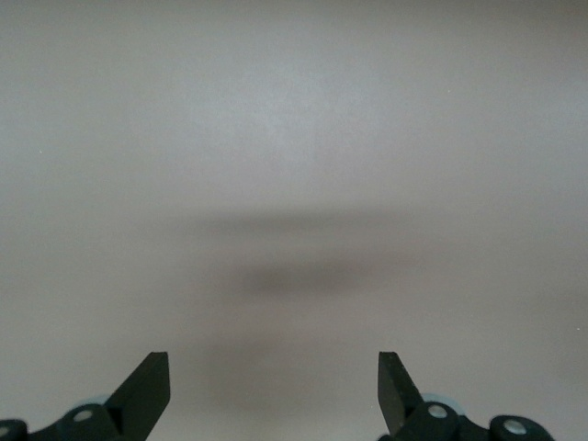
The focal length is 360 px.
Estimate the camera's range to the spot at (91, 186).
A) 0.913m B) 1.677m C) 0.270m D) 0.497m
Answer: D) 0.497m
Camera-to-spot at (123, 40) range?
A) 0.461m B) 0.914m C) 0.233m
Answer: A) 0.461m
please estimate depth for the spot at (67, 23)
A) 0.238m B) 0.456m
Answer: B) 0.456m
What distance is the spot at (197, 182) from the camera at?
A) 0.229m B) 0.499m
Answer: B) 0.499m
Find the distance between the spot at (451, 63) and the camera.
A) 0.274m B) 0.474m C) 0.158m
Answer: B) 0.474m
Quick one: depth of the spot at (444, 75)?
A) 0.476m B) 0.302m C) 0.751m
Answer: A) 0.476m
